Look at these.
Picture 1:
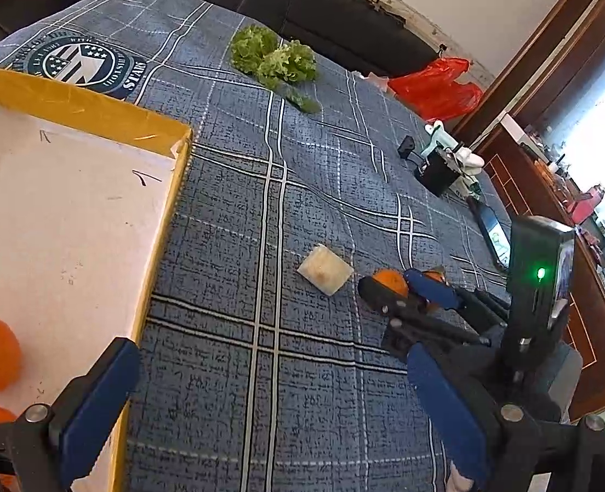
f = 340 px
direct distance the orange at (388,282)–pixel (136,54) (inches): 14.6
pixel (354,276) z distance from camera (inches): 11.3
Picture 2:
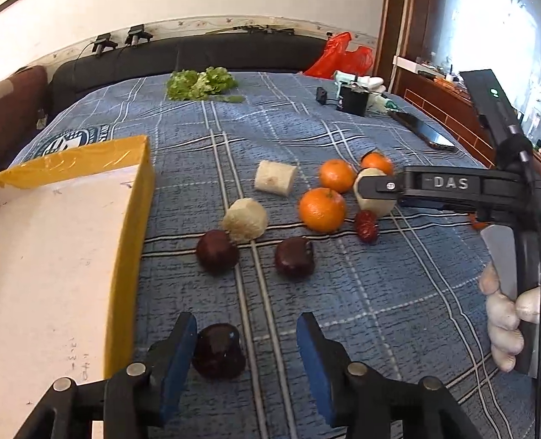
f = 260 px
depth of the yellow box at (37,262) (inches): 5.7
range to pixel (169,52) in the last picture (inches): 45.1
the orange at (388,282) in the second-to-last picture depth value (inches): 10.4
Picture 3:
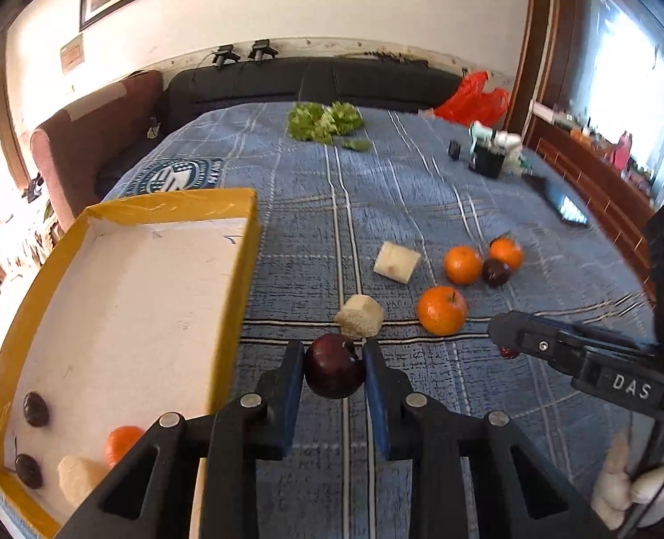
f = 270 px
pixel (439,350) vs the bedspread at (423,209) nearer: pixel (439,350)
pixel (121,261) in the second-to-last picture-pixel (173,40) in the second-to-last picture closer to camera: pixel (121,261) in the second-to-last picture
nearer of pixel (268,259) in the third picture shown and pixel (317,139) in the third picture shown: pixel (268,259) in the third picture shown
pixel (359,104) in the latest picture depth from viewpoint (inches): 48.6
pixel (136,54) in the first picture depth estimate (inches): 12.5
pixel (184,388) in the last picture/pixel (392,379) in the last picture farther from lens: pixel (184,388) in the last picture
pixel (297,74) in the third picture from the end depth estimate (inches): 17.5
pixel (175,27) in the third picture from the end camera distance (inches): 15.5
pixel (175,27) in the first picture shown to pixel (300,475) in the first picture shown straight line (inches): 21.3
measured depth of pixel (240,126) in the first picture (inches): 12.6
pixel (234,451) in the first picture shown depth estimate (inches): 6.1
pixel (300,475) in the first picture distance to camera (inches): 6.4
